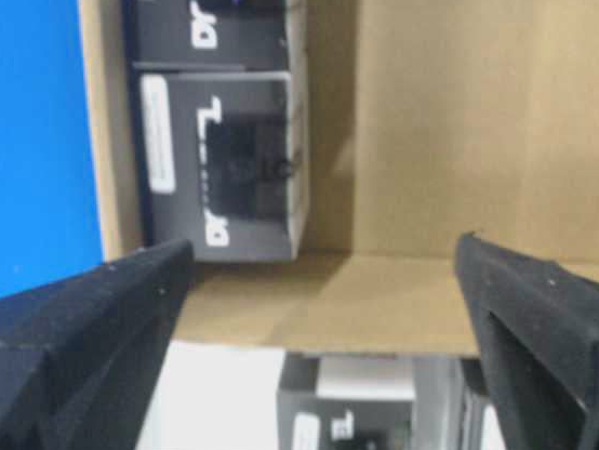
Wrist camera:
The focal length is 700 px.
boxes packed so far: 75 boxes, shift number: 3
### Does the surface at <305, 348> fall at a range of less than 7 inches from the camera?
No

### nearer the camera? the surface at <45, 376> or the tray @ <346, 419>
The surface at <45, 376>

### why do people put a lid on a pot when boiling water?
it keeps the heat in so the water boils faster.

### What distance separates the surface at <446, 399> from the camera?
11.1 inches

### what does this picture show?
a gripper's two dark fingers over a cardboard box that's partly filled with dark packages.

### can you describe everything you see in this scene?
dark boxes with white lettering and white labels are lined up along the left side of an open cardboard box. below it, more dark boxes sit on a white surface, and there's a bright blue area at the left edge. two dark gripper fingers reach in from the lower left and lower right, and the picture is a bit blurry.

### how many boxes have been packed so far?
75 boxes have been packed so far.

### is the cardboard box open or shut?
it's open

